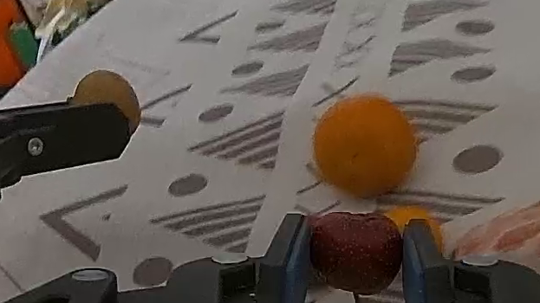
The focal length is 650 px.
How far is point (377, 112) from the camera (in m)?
0.24
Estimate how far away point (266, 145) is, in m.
0.29
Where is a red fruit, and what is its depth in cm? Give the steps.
Location: (354, 248)
Edges: (356, 214), (356, 293)
Apparent span = 293 − 214 = 79 px
Actual span ≈ 1.6 cm
Distance from the camera = focal length × actual span ÷ apparent span = 650 × 1.6 ÷ 79 = 13.2 cm
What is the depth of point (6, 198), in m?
0.30
